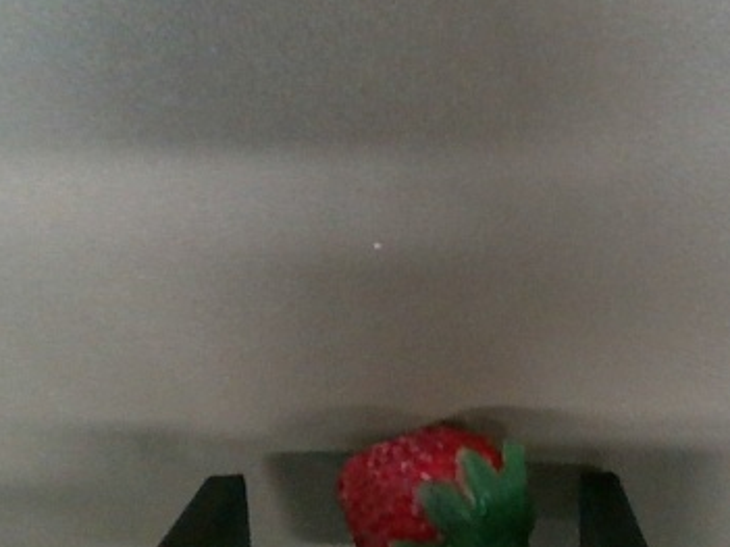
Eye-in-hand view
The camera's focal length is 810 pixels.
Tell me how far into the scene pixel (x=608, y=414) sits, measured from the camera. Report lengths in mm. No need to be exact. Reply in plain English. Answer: The distance between the lens and pixel (x=608, y=414) is 143 mm.
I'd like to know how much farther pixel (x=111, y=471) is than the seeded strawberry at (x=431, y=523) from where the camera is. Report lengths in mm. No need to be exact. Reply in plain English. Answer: The depth of pixel (x=111, y=471) minus the depth of the seeded strawberry at (x=431, y=523) comes out to 34 mm.
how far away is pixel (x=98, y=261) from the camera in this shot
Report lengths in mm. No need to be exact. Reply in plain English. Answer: Seen from the camera, pixel (x=98, y=261) lies at a depth of 152 mm.
